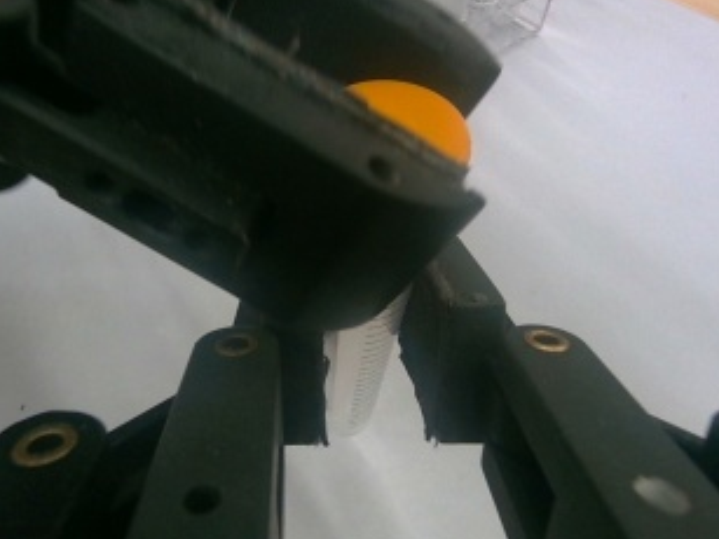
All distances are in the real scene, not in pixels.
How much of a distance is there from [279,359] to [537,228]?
168mm

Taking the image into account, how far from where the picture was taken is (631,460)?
0.211 feet

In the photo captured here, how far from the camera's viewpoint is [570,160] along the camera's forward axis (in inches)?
9.64

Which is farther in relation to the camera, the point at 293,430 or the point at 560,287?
the point at 560,287

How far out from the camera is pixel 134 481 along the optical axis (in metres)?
0.073

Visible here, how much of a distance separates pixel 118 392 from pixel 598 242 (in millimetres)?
201

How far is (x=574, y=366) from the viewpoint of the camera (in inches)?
3.28

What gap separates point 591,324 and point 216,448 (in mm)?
171

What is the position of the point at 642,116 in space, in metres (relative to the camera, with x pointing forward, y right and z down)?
(0.261, 0.140, -0.076)

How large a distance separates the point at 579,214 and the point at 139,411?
0.197 metres

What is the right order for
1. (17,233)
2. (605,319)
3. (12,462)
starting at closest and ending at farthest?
(12,462), (605,319), (17,233)

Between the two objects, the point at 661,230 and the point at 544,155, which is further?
the point at 544,155

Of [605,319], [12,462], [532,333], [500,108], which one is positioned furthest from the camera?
[500,108]

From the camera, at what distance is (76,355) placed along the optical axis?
0.621ft

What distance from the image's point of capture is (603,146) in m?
0.250

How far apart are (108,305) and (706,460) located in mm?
198

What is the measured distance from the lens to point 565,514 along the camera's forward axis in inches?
2.62

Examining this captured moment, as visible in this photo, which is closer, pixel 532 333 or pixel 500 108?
pixel 532 333

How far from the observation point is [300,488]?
6.50 inches

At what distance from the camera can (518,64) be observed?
0.932ft

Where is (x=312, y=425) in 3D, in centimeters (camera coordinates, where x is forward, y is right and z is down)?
(9.8, -0.9, 3.0)

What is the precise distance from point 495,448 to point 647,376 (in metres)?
0.118

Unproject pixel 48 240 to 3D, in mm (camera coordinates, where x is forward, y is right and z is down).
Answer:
(219, -140, -13)
